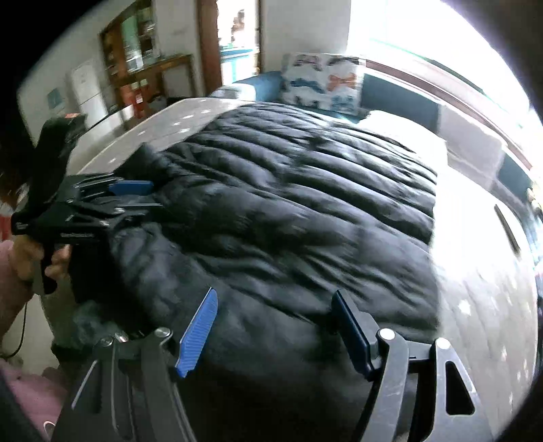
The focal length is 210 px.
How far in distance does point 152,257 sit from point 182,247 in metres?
0.03

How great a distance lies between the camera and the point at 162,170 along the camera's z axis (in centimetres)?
22.9

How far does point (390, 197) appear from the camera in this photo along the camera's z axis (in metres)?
0.23

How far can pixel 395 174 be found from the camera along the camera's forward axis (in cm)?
25.6

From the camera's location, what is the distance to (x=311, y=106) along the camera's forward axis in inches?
52.29

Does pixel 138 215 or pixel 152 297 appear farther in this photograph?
pixel 138 215

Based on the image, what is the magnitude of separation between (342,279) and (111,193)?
252 millimetres

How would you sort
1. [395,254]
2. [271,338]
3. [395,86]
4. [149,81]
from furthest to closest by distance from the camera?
[149,81] → [395,86] → [395,254] → [271,338]

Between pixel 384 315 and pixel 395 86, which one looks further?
pixel 395 86

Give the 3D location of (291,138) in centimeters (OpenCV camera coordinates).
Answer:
(3.2, -15.5, 30.9)

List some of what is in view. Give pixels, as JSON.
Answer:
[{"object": "pink sleeve", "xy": [10, 289]}, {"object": "thin black cable", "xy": [23, 332]}]

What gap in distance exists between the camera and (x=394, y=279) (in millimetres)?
136

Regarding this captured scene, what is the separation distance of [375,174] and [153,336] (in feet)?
0.97

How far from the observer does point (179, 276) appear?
138 millimetres

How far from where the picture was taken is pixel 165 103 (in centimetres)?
216.4

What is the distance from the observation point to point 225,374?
99 mm

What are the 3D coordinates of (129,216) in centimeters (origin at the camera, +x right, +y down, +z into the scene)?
(-13.0, -1.6, 15.7)

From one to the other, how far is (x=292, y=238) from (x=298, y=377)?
0.331ft
